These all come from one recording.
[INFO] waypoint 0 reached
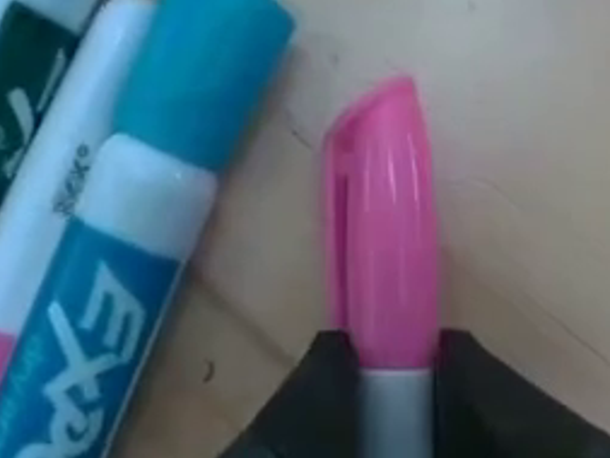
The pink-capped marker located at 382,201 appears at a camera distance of 10 centimetres.
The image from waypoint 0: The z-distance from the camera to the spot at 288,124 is 11 centimetres.
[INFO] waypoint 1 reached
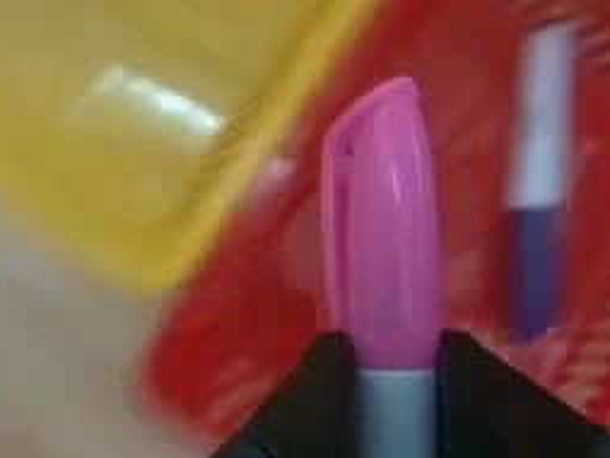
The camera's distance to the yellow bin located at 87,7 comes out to 21 centimetres.
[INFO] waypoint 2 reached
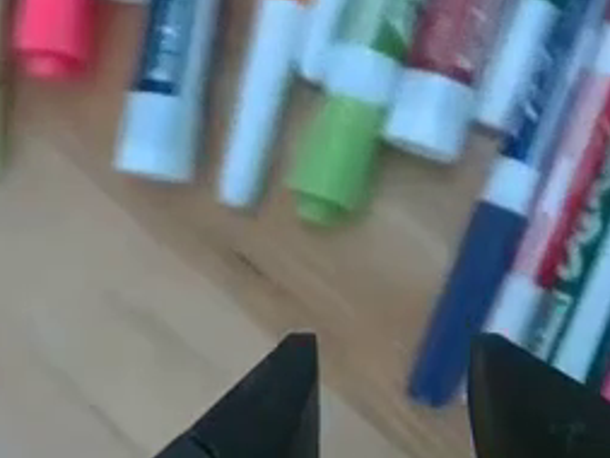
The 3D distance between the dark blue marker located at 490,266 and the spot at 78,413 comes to 11 centimetres.
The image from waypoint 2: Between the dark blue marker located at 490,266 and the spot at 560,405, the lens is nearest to the spot at 560,405.
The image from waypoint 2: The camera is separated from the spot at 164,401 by 20 centimetres.
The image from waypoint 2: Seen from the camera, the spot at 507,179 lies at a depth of 17 centimetres.
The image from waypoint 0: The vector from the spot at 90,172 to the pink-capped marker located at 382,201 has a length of 4 centimetres.
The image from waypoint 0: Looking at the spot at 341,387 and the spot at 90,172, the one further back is the spot at 90,172.
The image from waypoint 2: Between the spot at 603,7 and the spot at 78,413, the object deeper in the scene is the spot at 78,413.
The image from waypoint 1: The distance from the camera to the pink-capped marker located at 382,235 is 10 centimetres.
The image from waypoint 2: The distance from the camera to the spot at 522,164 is 17 centimetres.
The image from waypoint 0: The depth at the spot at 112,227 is 10 centimetres.
